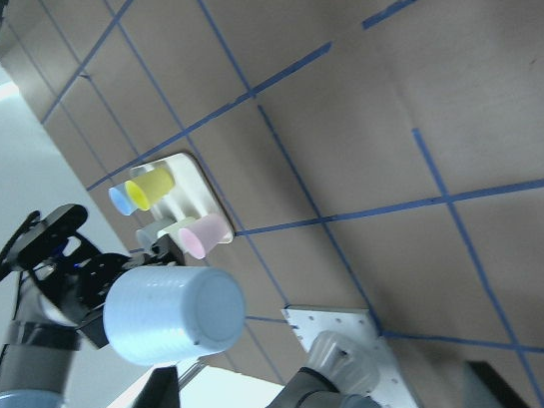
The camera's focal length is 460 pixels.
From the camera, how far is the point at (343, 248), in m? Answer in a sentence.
Looking through the camera, the point at (343, 248) is about 0.781 m away.
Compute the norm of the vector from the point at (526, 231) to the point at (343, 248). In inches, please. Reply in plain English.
Straight-line distance, the point at (526, 231) to the point at (343, 248): 12.1 in.
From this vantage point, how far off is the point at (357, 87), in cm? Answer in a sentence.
The camera sees the point at (357, 87) at a depth of 59.1 cm.
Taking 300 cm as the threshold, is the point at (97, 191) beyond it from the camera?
No
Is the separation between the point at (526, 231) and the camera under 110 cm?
Yes
